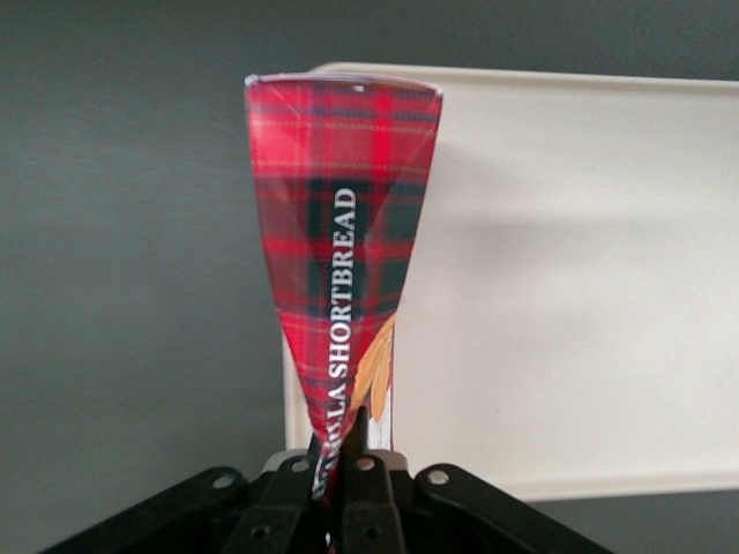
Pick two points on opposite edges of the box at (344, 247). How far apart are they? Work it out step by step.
Real size ≈ 8.8 cm
Edges: (344, 77), (344, 442)
Size in pixels = 442 - 77 = 365 px
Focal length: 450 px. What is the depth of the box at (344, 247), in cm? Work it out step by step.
Depth = focal length · real size / size in pixels = 450 · 8.8 / 365 = 10.8 cm
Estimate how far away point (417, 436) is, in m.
0.290
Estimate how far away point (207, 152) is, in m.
0.240
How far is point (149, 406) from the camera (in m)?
0.270
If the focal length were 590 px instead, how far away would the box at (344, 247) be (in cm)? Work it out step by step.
Depth = focal length · real size / size in pixels = 590 · 8.8 / 365 = 14.2 cm
